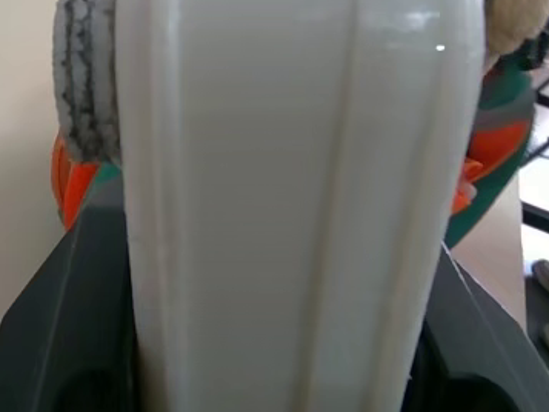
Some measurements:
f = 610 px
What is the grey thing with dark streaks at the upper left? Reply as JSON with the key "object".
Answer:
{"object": "a soft-looking, fabric-like item, exact identity unclear"}
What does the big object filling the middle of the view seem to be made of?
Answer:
Smooth, shiny plastic
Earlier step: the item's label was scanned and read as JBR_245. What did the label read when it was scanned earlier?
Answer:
The label read JBR_245.
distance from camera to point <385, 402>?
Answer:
6.3 cm.
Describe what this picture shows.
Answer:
A large, glossy whitish object fills the middle of a close-up view, with dark gripper parts at the lower corners and orange and green things partly visible behind it.
